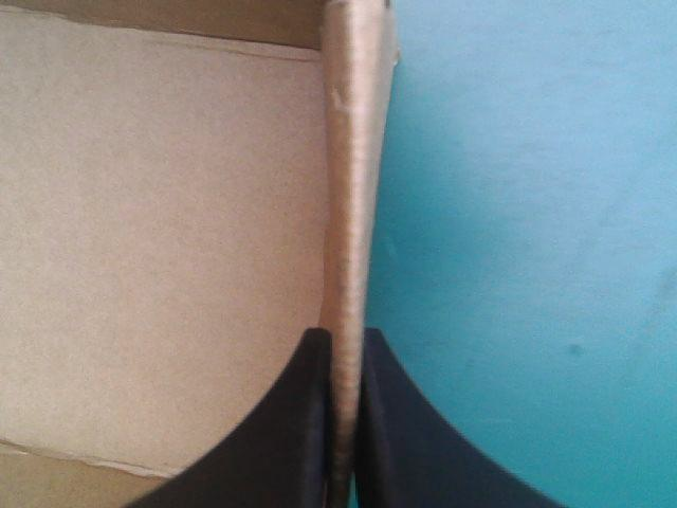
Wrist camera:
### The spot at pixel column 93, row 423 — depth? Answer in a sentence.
Measured from the camera, the spot at pixel column 93, row 423 is 21.0cm away.

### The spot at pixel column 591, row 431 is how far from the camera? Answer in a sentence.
The spot at pixel column 591, row 431 sits 19.4cm from the camera.

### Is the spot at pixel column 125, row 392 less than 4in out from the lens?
no

